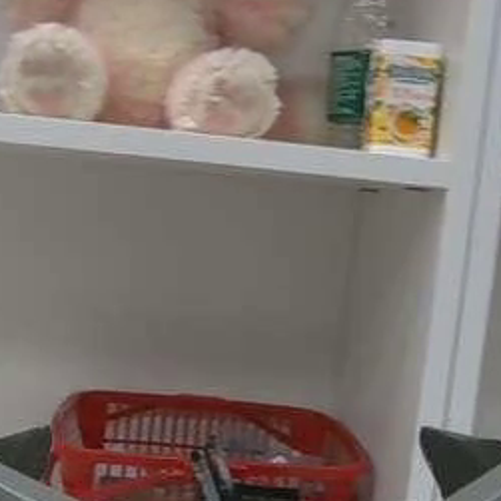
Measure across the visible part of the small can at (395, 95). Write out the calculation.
Physical size ≈ 4.8 cm
Edge pixels: (368, 93), (440, 99)
Apparent size = √((440 − 368)² + (99 − 93)²) = 72 px
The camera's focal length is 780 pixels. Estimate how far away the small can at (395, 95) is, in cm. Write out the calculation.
Depth = focal length × physical size ÷ apparent size = 780 × 4.8 ÷ 72 = 52.0 cm
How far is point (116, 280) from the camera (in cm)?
73.8
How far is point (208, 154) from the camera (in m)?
0.497
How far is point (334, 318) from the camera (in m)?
0.750
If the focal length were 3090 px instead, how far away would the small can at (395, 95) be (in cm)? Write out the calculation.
Depth = focal length × physical size ÷ apparent size = 3090 × 4.8 ÷ 72 = 206.0 cm
